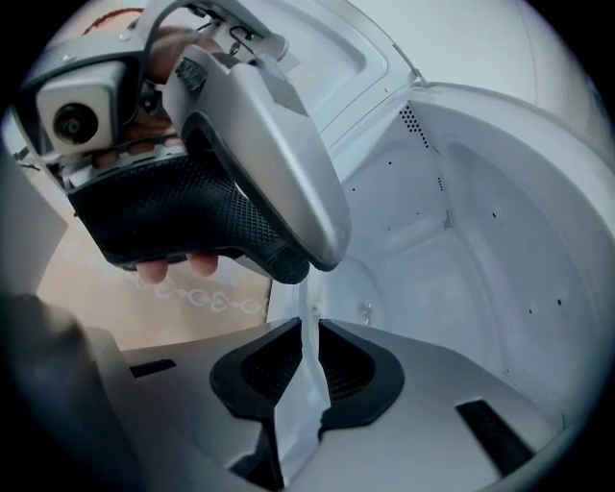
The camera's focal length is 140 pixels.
The actual distance between the spot at [398, 331] and the spot at [391, 184] is close to 260mm.
In this image, the depth of the spot at [354, 156] is roughly 147mm.
From where the picture was taken, the spot at [438, 184] is about 159mm away.
From where the picture was taken, the spot at [263, 257] is about 89mm away.
